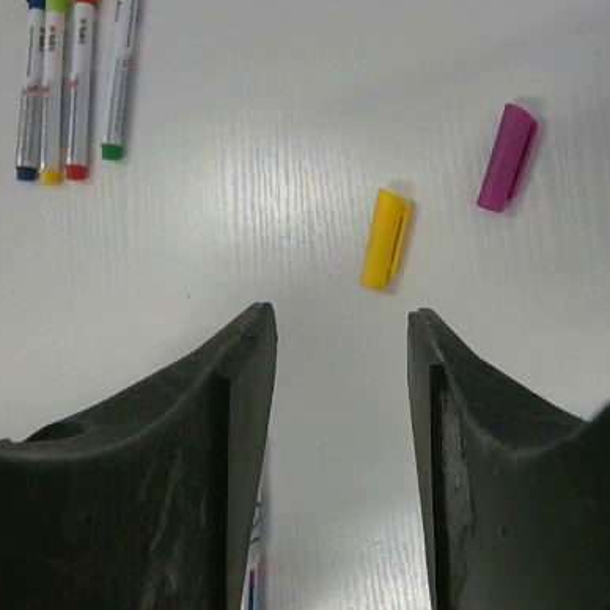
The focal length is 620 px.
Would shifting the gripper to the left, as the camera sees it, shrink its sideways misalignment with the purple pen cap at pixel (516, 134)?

no

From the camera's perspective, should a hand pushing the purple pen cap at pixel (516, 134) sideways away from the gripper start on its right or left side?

left

